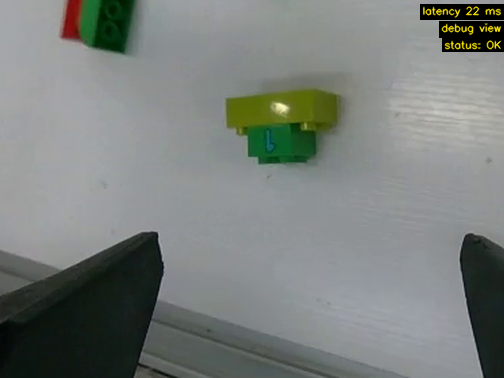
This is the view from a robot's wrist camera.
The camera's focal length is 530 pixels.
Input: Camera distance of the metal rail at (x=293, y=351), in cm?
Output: 36.0cm.
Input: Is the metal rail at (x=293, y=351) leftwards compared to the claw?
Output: Yes.
